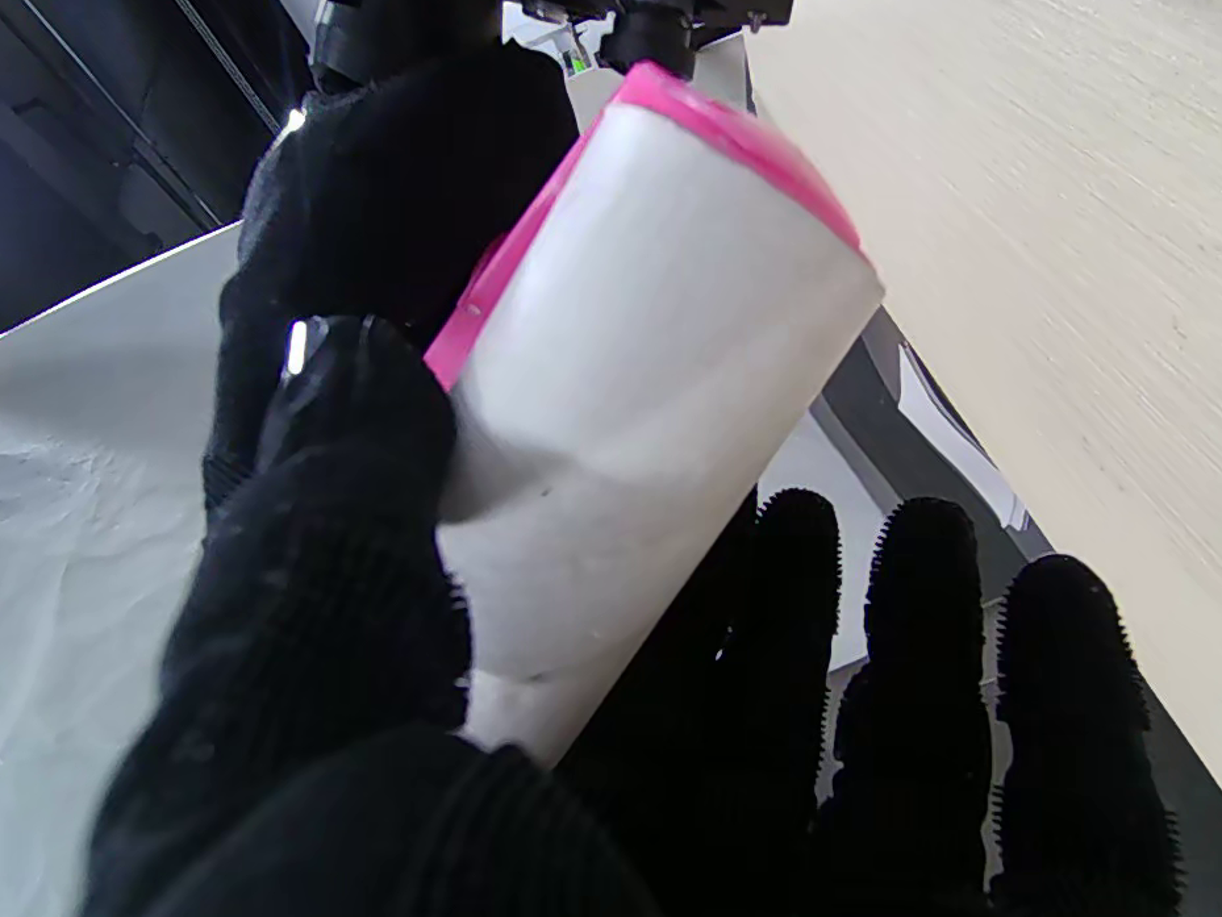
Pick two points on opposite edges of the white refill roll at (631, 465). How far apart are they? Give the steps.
True size ≈ 4.2 cm
Edge pixels: (471, 356), (721, 527)
Size in the image = √((721 − 471)² + (527 − 356)²) = 303 px
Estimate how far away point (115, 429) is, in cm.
84.5
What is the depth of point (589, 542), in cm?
9.9
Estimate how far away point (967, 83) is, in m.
0.376
